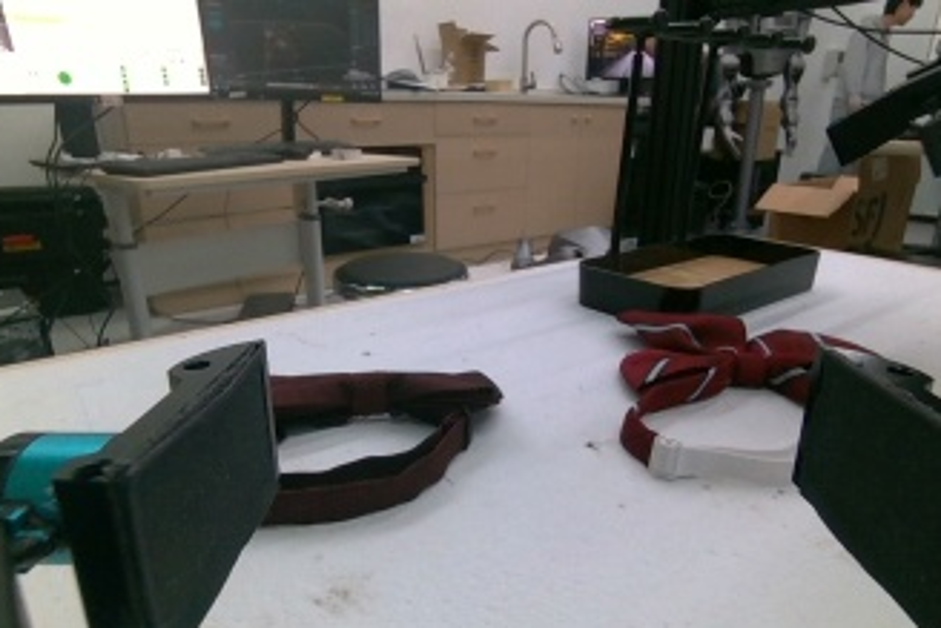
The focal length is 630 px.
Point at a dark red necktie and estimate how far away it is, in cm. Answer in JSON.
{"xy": [698, 359], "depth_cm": 31.6}
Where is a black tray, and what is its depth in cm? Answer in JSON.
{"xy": [615, 293], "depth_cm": 42.6}
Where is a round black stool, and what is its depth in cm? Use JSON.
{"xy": [382, 273], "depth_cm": 142.6}
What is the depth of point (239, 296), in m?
2.542
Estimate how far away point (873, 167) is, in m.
2.096
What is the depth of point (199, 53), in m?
1.593
